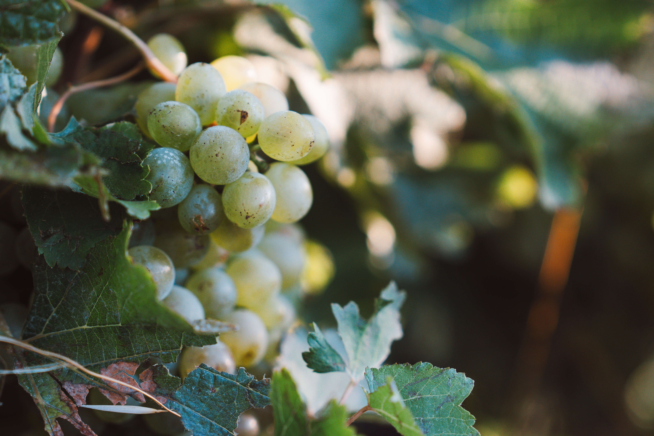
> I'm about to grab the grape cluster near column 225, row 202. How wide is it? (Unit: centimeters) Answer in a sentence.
The true width of the grape cluster near column 225, row 202 is 4.4cm.
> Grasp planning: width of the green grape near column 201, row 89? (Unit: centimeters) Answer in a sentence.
Side to side, the width of the green grape near column 201, row 89 is about 1.5cm.
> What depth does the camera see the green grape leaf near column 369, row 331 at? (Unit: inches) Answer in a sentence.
From the viewpoint of this photo, the green grape leaf near column 369, row 331 is 6.1in away.
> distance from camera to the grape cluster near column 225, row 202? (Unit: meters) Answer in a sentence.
The grape cluster near column 225, row 202 has a depth from the camera of 0.131m.
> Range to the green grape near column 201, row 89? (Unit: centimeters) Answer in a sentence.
In camera coordinates, the green grape near column 201, row 89 has a depth of 13.6cm.
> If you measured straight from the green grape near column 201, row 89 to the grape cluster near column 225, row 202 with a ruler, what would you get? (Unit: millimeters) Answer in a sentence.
The vector from the green grape near column 201, row 89 to the grape cluster near column 225, row 202 has a length of 28mm.
